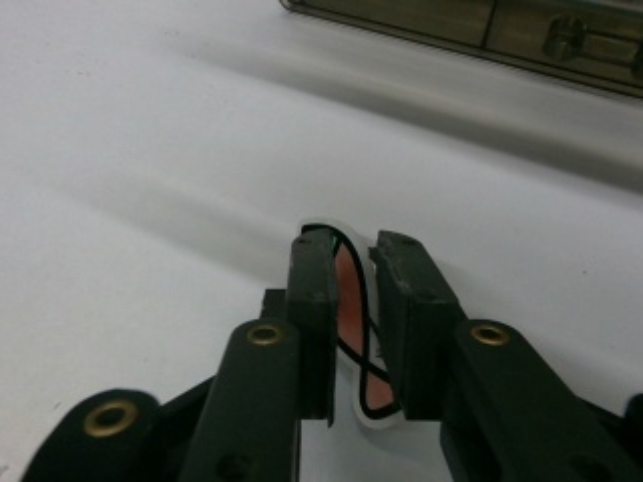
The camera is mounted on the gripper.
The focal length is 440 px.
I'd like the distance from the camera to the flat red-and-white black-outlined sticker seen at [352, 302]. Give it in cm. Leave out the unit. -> 9.7
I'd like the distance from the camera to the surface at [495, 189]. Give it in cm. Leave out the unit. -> 13.2
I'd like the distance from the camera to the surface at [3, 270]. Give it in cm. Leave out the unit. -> 13.1
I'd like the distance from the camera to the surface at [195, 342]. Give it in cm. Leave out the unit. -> 11.7
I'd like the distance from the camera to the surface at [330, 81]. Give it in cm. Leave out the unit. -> 15.8
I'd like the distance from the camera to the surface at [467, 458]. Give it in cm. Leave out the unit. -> 6.6
